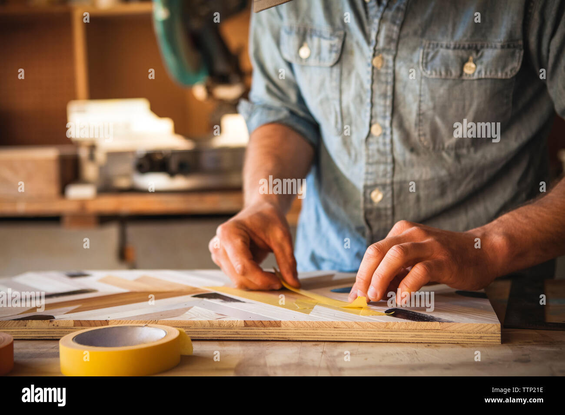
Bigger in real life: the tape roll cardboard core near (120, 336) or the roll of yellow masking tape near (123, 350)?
the roll of yellow masking tape
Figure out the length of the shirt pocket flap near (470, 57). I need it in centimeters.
12 cm
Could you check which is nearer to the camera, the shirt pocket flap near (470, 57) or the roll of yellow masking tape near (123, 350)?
the roll of yellow masking tape
